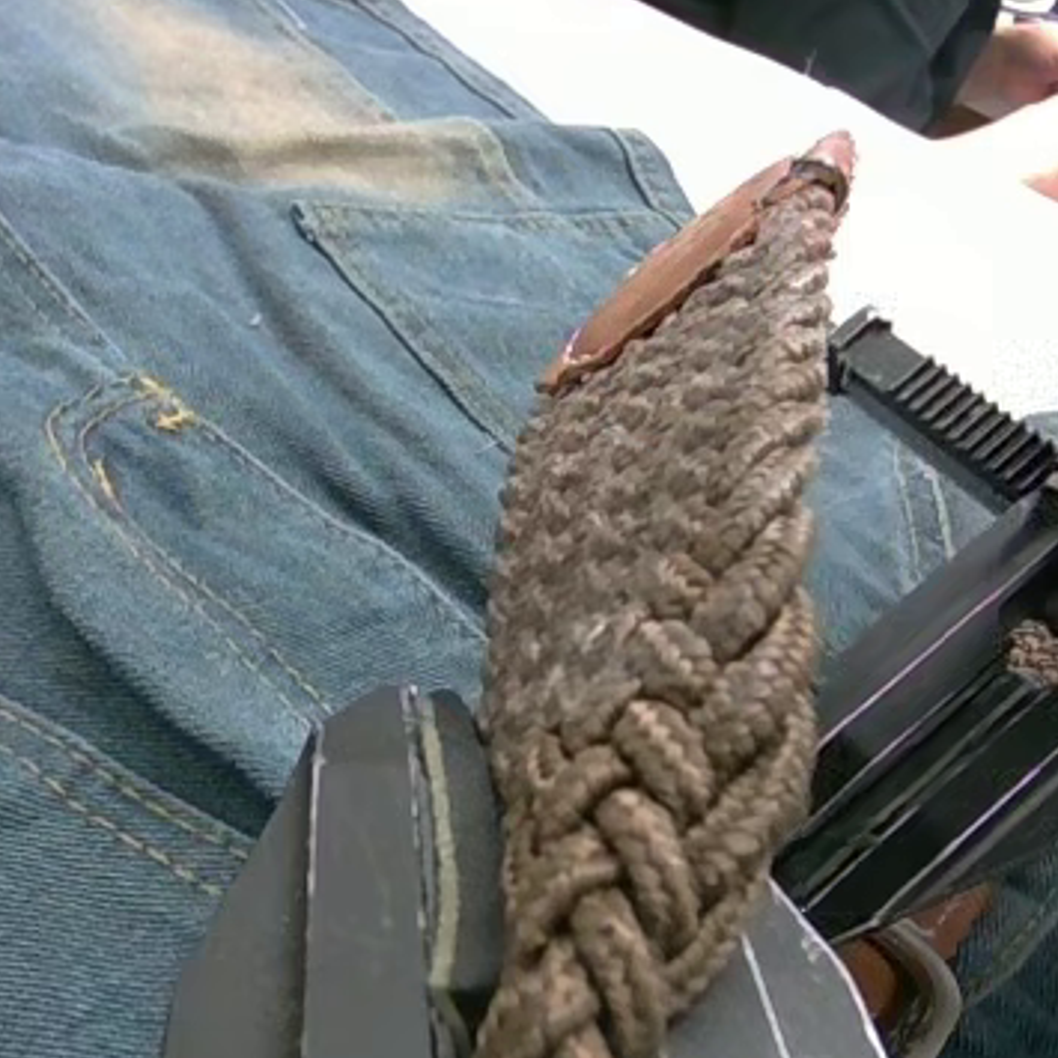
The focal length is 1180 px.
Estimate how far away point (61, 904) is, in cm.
16.8
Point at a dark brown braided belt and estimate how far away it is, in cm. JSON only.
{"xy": [648, 734], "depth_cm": 6.1}
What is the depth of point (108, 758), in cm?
18.6
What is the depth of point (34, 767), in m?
0.182
